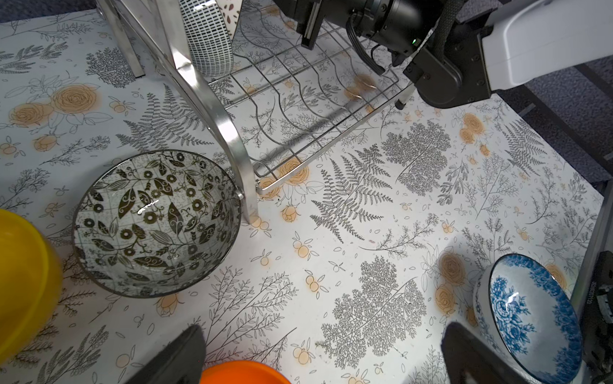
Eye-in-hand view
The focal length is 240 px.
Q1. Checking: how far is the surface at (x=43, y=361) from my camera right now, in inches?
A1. Maybe 7.9 in.

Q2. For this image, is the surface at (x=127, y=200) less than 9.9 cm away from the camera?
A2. No.

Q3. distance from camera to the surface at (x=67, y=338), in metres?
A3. Around 0.209 m.

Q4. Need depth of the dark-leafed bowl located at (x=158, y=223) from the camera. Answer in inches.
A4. Around 9.9 in.

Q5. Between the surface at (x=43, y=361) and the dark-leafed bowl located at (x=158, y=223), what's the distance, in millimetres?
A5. About 119 mm.

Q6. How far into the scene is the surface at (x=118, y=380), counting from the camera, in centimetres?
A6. Approximately 20.4 cm.

